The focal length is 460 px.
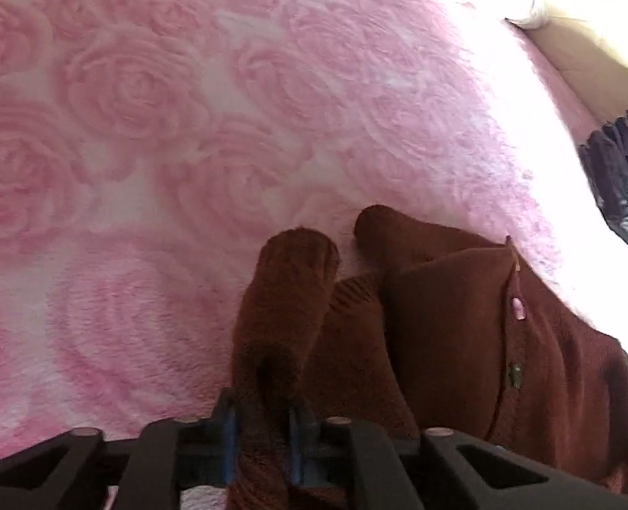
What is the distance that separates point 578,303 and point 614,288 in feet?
0.540

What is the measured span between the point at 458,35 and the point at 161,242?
763 mm

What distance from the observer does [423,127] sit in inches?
19.56

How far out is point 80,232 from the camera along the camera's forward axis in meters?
0.232

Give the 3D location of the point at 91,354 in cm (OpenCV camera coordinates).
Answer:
(-10.7, 4.7, 20.2)

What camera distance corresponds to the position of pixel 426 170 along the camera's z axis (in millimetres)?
450

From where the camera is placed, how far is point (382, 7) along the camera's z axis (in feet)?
2.154

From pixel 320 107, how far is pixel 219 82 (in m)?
0.099

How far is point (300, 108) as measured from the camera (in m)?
0.396

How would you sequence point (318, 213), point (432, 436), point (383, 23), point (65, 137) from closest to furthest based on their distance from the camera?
point (432, 436)
point (65, 137)
point (318, 213)
point (383, 23)

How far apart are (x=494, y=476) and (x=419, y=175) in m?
0.384

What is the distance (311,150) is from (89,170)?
7.06 inches

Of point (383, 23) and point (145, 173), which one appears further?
point (383, 23)

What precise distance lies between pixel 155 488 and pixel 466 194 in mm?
456

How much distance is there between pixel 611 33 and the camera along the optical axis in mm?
1064

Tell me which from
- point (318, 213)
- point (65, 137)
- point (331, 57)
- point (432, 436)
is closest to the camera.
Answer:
point (432, 436)

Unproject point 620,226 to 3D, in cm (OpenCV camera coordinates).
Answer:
(57.8, -6.7, 73.4)

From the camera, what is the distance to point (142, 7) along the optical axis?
369 millimetres

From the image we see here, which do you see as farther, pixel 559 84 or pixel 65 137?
pixel 559 84

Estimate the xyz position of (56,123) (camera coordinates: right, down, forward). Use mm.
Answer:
(-164, -89, 260)

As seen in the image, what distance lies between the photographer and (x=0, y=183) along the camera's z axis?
8.64 inches

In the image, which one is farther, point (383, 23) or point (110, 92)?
point (383, 23)

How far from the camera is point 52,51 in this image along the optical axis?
0.952 ft
